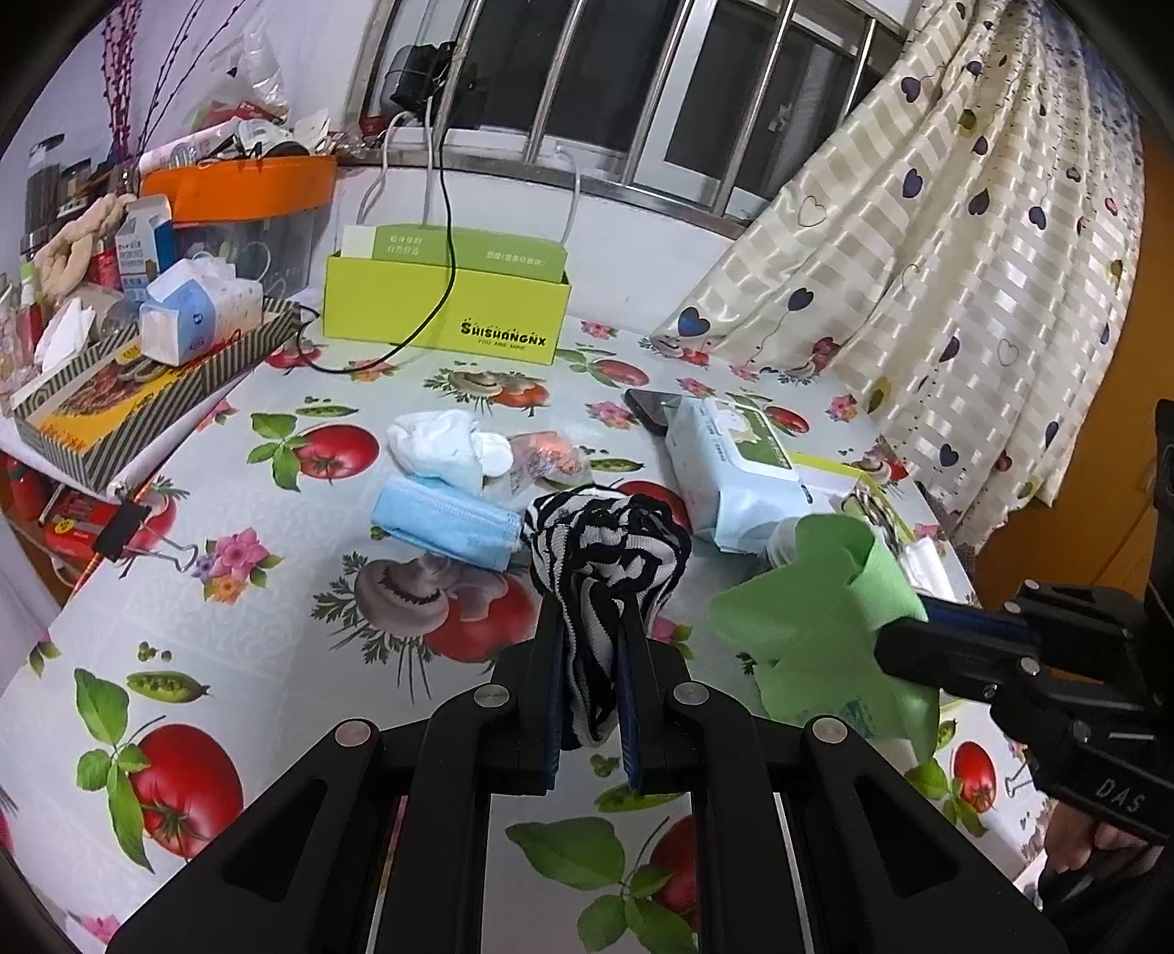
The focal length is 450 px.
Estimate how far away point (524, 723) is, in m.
0.074
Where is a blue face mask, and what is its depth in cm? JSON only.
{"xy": [439, 525], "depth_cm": 24.5}
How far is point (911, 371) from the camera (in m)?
0.593
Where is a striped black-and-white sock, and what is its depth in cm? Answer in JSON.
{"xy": [608, 543], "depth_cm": 11.9}
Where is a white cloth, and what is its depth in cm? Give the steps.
Position in the image: (447, 439)
Edge pixels: (440, 480), (461, 409)
Span in the image = sqrt((461 - 440)^2 + (480 - 409)^2) = 74 px
Physical span ≈ 4.6 cm
Depth = focal length * physical span / span in the image = 450 * 4.6 / 74 = 28.0 cm
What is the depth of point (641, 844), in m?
0.154
